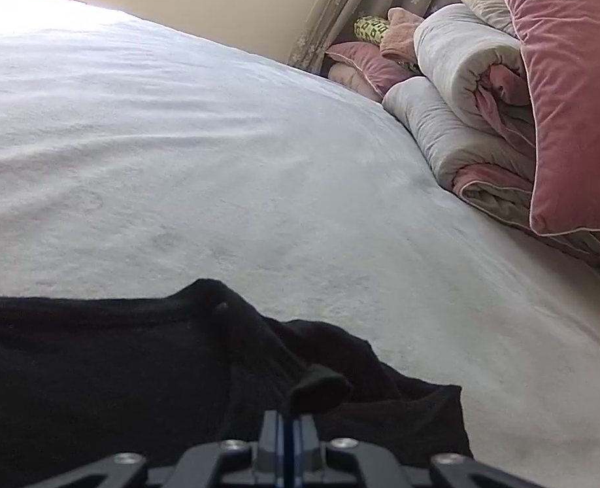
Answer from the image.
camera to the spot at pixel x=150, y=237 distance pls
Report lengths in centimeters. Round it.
approximately 27 cm
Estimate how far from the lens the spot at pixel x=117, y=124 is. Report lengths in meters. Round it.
approximately 0.40 m
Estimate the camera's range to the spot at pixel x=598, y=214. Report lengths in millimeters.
approximately 549 mm
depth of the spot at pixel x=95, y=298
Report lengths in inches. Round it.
approximately 8 in
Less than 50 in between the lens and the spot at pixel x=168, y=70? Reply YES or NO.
YES
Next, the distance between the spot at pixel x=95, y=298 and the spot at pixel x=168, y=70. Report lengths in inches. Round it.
approximately 21 in
